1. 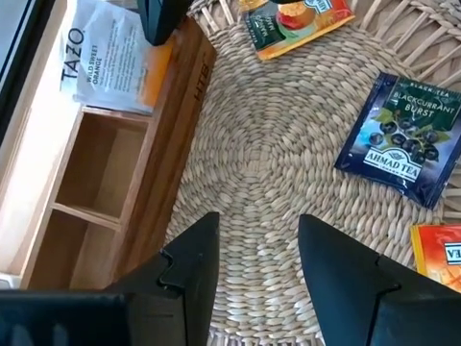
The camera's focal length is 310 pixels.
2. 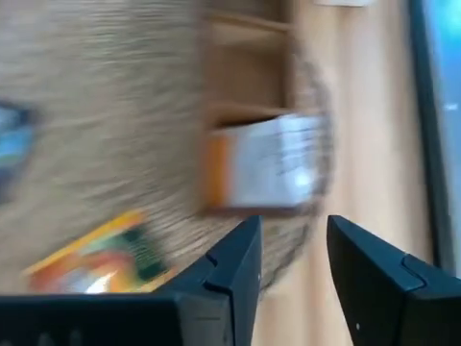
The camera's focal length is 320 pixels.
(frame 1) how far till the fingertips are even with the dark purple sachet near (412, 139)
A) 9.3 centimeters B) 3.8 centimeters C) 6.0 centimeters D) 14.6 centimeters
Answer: A
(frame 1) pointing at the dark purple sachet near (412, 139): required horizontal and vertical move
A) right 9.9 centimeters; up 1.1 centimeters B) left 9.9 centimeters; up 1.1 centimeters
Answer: A
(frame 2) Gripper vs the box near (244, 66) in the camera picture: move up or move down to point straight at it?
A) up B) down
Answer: A
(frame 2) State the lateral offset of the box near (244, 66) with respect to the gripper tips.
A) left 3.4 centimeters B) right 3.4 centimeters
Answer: A
